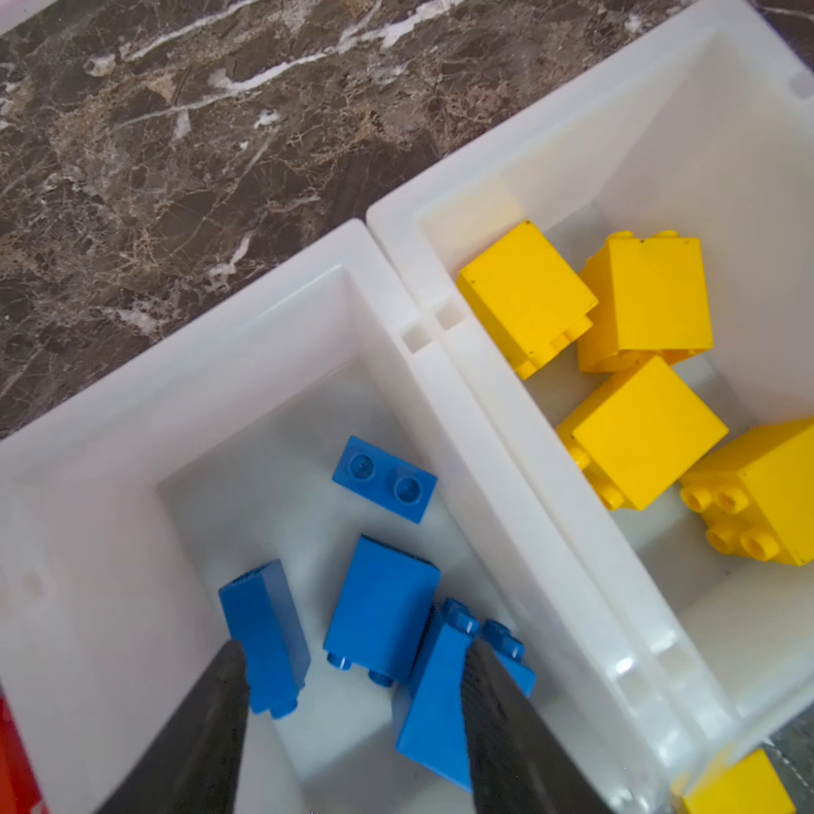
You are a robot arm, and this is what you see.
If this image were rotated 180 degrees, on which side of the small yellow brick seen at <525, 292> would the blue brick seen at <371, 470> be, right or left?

right

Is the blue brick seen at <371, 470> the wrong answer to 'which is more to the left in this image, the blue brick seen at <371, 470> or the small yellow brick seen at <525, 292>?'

no

